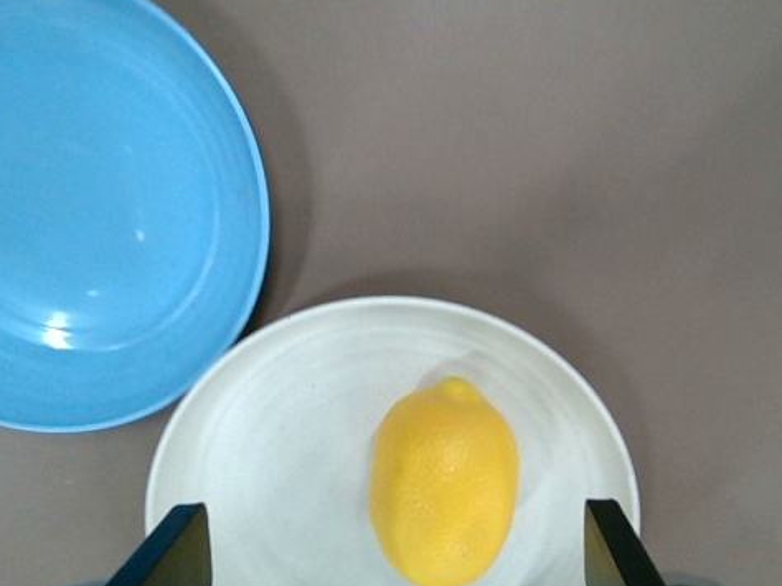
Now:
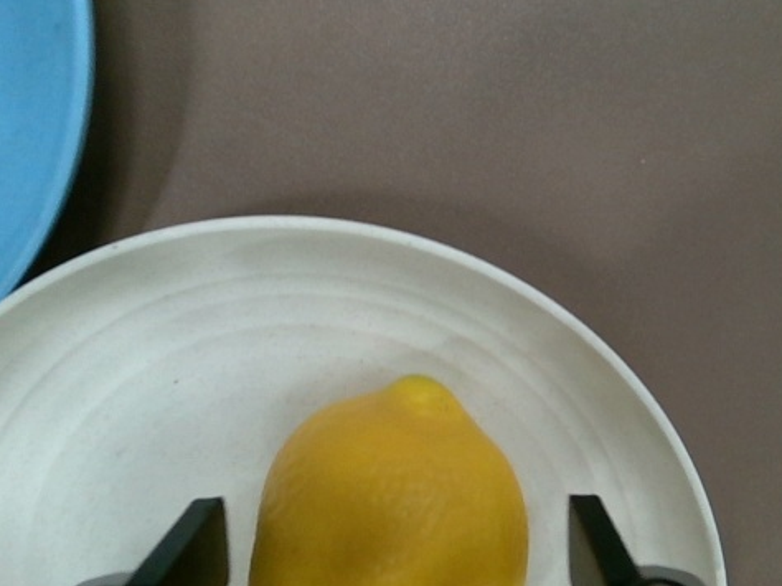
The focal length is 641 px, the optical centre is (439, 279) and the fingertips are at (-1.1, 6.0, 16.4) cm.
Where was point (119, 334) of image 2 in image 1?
[282, 362]
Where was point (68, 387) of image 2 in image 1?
[254, 392]
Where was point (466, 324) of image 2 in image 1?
[481, 344]
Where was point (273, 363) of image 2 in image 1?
[369, 372]
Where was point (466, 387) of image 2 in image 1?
[483, 379]
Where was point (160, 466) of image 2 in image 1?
[307, 434]
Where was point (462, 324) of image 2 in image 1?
[479, 344]
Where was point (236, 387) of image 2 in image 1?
[348, 386]
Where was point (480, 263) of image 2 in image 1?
[487, 315]
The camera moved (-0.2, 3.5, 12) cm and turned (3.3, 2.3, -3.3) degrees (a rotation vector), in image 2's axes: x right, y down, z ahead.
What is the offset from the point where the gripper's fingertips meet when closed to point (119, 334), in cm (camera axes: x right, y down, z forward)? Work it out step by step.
Same point in image 1: (282, 362)
Lens distortion: small
Corrected for the turn = (282, 362) rotated by (-3.3, -2.3, 3.3) degrees = (247, 391)
Parallax in x = 247 - 119 = 128 px
Pixels from centre = 247 - 439 = -192 px
Depth = (focal length × move right - pixels from centre × move ahead) / parallax = (641 × (-0.2) - (-192) × 12) / 128 = (-128.2 - (-2304)) / 128 = 2175.8 / 128 = 17.0 cm
Right of the camera = (x - centre x) × depth / focal length = (119 - 439) × 17.0 / 641 = -8.5 cm
Down from the camera = (y - centre y) × depth / focal length = (334 - 279) × 17.0 / 641 = 1.5 cm
From the fingertips = (right, down, depth) - fingertips = (-8.5, 1.5, 17.0) - (-1.1, 6.0, 16.4) = (-7.4, -4.5, 0.6) cm
If I closed now, would that point be between the fingertips? no
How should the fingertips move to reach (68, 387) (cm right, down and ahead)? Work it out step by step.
Same point in image 1: (254, 392)
Lens distortion: small
Corrected for the turn = (254, 392) rotated by (-3.3, -2.3, 3.3) degrees = (216, 420)
Parallax in x = 216 - 68 = 148 px
Pixels from centre = 216 - 439 = -223 px
Depth = (focal length × move right - pixels from centre × move ahead) / parallax = (641 × (-0.2) - (-223) × 12) / 148 = (-128.2 - (-2676)) / 148 = 2547.8 / 148 = 17.2 cm
Right of the camera = (x - centre x) × depth / focal length = (68 - 439) × 17.2 / 641 = -10.0 cm
Down from the camera = (y - centre y) × depth / focal length = (387 - 279) × 17.2 / 641 = 2.9 cm
From the fingertips = (right, down, depth) - fingertips = (-10.0, 2.9, 17.2) - (-1.1, 6.0, 16.4) = (-8.9, -3.1, 0.8) cm
If I closed now, would that point be between the fingertips? no
